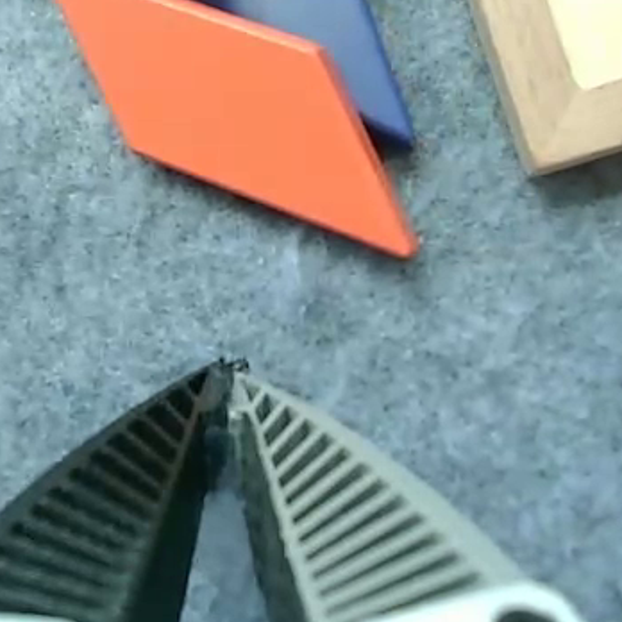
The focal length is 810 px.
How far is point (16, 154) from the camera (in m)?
0.139
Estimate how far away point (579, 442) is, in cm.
12.2
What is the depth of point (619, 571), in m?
0.120
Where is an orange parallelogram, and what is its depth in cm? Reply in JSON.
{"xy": [238, 104], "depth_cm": 11.9}
